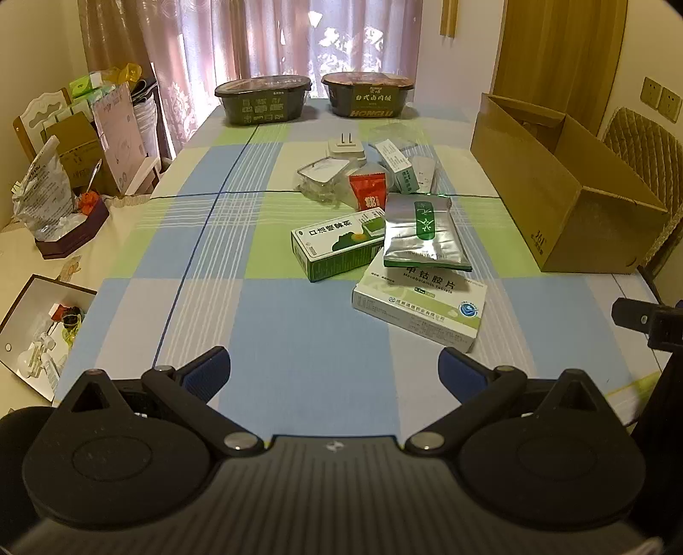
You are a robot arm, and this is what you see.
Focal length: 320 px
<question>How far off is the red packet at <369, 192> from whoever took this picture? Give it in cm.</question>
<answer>39.6 cm.</answer>
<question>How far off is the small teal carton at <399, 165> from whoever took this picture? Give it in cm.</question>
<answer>40.1 cm.</answer>
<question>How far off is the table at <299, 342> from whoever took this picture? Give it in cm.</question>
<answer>28.4 cm.</answer>
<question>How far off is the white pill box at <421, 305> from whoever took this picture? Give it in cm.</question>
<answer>27.9 cm.</answer>
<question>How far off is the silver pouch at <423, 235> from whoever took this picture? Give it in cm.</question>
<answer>28.9 cm.</answer>
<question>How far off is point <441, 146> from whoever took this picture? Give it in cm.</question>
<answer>57.0 cm.</answer>
